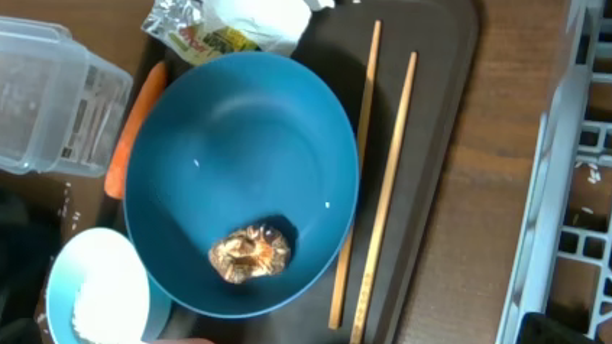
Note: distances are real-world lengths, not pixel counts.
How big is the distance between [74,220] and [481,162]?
15.46 inches

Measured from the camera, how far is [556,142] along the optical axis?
0.749ft

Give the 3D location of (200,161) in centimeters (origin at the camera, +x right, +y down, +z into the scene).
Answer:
(-9.5, -1.0, 41.7)

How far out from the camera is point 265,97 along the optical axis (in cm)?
39.0

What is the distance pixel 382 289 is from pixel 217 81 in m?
0.210

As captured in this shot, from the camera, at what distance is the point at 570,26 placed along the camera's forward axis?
0.874 feet

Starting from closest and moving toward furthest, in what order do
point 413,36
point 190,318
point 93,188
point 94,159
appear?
point 413,36 < point 190,318 < point 94,159 < point 93,188

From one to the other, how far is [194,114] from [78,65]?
0.113m

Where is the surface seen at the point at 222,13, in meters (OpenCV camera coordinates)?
(-0.075, -0.141, 0.417)

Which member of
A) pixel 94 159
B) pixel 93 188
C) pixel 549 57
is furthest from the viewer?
pixel 93 188

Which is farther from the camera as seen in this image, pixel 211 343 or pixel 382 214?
pixel 211 343

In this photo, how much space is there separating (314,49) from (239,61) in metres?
0.068

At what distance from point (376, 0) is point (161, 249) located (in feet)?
0.882

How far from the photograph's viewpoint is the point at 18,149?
0.523 meters

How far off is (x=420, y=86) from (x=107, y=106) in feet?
0.947

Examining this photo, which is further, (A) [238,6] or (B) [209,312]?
(A) [238,6]

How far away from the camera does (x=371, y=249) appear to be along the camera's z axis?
0.347 m

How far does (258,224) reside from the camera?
386 mm

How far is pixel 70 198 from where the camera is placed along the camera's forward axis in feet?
1.578

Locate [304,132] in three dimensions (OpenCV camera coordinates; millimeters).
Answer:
(-2, -32, 382)

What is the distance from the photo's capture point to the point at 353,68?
1.247 ft

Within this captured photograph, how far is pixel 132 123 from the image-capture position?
43.2 centimetres
